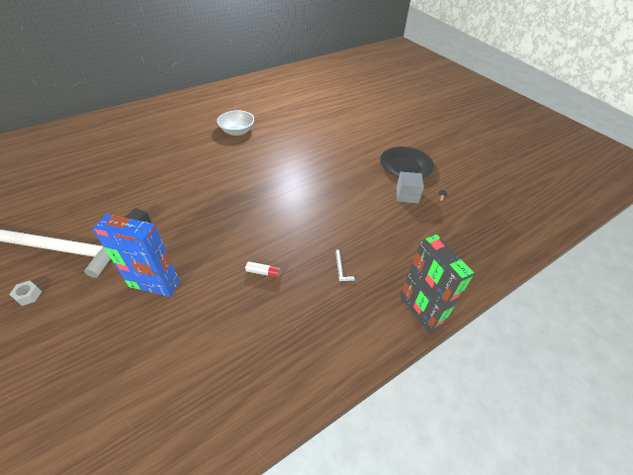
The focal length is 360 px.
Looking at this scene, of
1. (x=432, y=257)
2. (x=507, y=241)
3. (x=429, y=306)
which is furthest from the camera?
(x=507, y=241)

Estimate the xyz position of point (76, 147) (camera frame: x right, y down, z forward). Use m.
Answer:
(-0.676, -0.252, 1.019)

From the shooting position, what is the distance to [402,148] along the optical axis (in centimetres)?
103.8

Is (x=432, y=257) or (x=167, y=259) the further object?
(x=167, y=259)

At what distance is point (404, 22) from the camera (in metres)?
1.622

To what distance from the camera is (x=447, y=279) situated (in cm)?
56.6

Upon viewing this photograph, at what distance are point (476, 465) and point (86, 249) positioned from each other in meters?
1.186

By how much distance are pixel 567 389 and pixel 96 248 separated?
146.7cm

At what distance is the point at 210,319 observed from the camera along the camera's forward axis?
2.224 ft

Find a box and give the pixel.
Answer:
(434,282)

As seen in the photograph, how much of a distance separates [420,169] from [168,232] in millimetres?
669

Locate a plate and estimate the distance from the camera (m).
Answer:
(406, 161), 1.018 m

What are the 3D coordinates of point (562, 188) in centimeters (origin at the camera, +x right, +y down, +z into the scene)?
(65.7, -13.1, 96.7)

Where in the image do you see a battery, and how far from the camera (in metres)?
(263, 269), 0.734 metres

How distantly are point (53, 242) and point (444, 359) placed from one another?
3.946 feet

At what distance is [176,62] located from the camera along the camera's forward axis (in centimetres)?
119.9

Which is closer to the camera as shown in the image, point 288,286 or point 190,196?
point 288,286

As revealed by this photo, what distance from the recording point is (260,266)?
2.417 ft

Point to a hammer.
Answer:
(61,246)

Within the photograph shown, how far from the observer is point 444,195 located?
36.56 inches

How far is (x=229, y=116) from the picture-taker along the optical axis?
43.64 inches
